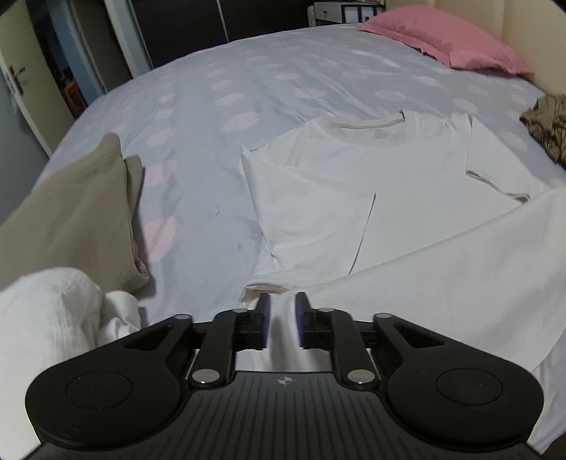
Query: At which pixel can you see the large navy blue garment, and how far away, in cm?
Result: Large navy blue garment not visible.
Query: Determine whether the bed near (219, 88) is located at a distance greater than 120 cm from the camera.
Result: No.
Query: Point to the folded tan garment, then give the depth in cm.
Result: (81, 212), 26 cm
